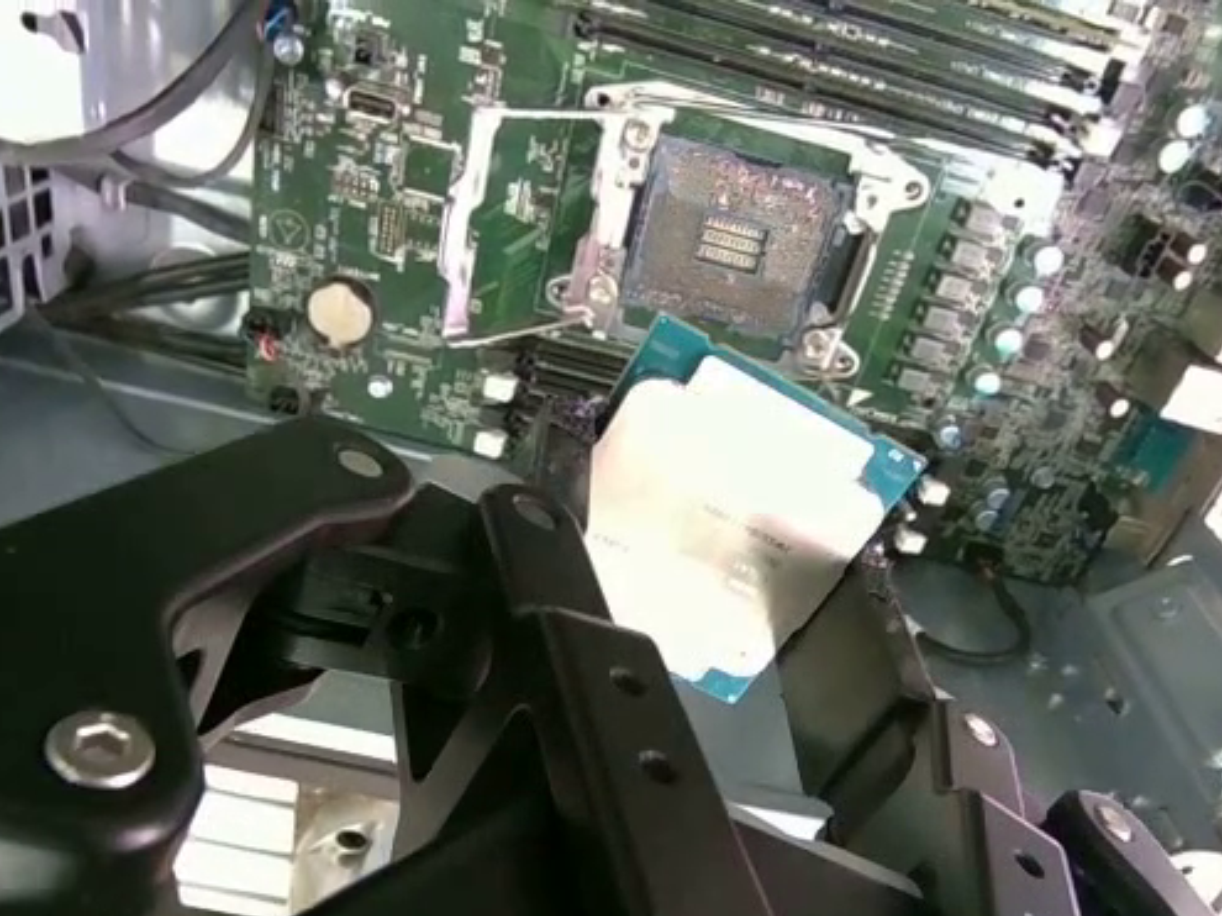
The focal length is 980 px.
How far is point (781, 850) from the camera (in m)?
0.089
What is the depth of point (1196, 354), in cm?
29.0
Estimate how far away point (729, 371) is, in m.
0.135
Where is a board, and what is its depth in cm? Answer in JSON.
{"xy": [1020, 117], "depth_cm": 27.2}
